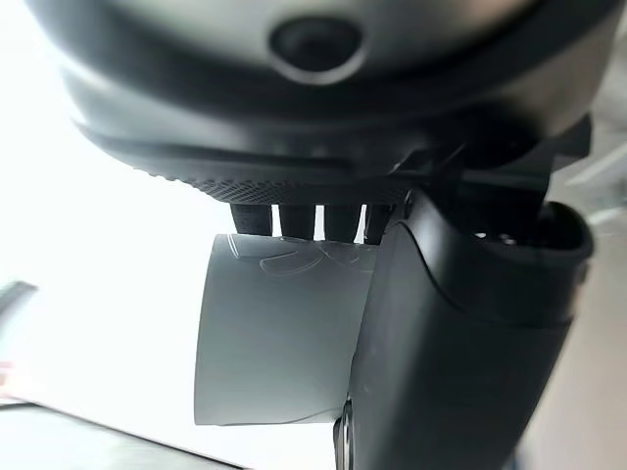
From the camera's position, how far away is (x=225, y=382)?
0.100m

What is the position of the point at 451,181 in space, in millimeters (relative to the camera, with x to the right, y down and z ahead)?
(27, -14, 65)

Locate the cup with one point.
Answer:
(279, 339)

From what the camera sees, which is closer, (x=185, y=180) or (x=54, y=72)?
(x=54, y=72)

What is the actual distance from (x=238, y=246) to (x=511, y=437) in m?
0.098

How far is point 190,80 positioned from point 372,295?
0.224ft

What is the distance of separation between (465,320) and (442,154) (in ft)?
0.116

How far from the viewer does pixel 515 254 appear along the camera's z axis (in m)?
0.057

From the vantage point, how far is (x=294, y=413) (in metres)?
0.104

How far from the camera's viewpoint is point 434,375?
70mm

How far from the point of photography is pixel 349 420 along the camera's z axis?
9.7 centimetres

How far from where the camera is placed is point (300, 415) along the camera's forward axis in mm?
104

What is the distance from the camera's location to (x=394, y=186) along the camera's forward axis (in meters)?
0.078

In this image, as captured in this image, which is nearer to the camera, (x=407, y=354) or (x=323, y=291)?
(x=407, y=354)

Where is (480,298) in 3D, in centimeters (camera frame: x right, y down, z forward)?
(3.2, 1.1, 6.1)

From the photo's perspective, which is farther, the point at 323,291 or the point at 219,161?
the point at 323,291

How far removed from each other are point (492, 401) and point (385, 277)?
0.038m

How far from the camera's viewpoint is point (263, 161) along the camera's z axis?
0.060 meters
